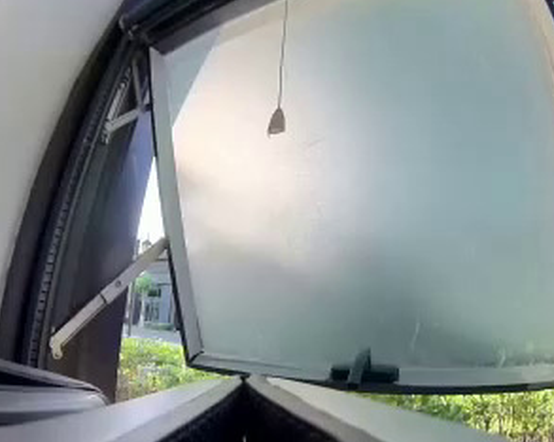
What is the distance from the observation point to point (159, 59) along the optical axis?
23.62 inches

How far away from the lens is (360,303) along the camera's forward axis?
480 millimetres

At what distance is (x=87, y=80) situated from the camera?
0.48 meters

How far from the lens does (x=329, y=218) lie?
1.641 feet

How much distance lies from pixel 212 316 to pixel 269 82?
503 mm

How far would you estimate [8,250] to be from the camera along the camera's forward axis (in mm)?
346

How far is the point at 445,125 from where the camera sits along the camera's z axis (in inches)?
16.68

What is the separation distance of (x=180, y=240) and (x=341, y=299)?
14.24 inches

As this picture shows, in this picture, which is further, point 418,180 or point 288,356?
point 288,356

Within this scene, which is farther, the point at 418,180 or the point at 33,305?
the point at 418,180

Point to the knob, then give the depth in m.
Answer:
(277, 121), 0.531 m

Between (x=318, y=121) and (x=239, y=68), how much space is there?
21.1cm

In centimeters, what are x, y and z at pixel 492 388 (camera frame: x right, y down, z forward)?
(36.3, 26.7, 37.4)

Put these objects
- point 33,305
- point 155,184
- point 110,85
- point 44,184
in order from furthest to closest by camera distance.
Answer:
point 155,184 → point 110,85 → point 44,184 → point 33,305

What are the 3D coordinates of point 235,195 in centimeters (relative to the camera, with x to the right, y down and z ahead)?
(-8.3, -5.2, 56.8)

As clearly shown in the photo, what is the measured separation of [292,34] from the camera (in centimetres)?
51.3

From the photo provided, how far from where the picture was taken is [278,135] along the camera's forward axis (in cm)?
53.1

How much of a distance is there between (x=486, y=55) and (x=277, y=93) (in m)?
0.37
